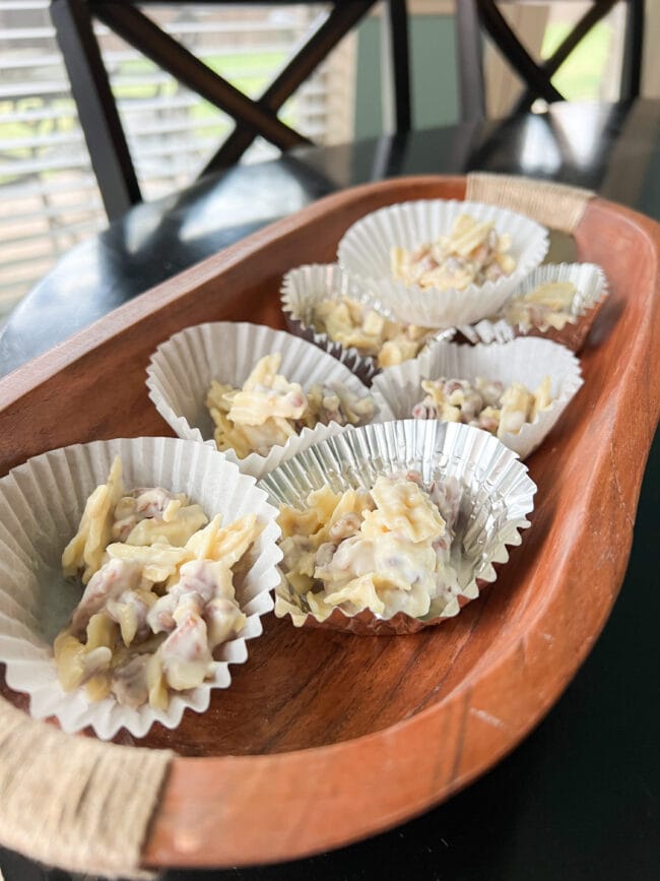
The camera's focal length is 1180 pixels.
Q: Quick one: depth of the pleated foil wrapper located at <434, 460>?
Options: 61 cm | 16 cm | 31 cm
A: 31 cm
Q: Quick one: depth of pixel <315, 714>?
Options: 14 cm | 56 cm | 27 cm
A: 27 cm
Q: distance camera pixel <386, 655>
Options: 17 cm | 28 cm
A: 28 cm
Q: Estimate the camera's range to pixel <285, 288>.
Options: 120 cm | 37 cm | 66 cm | 216 cm
A: 37 cm
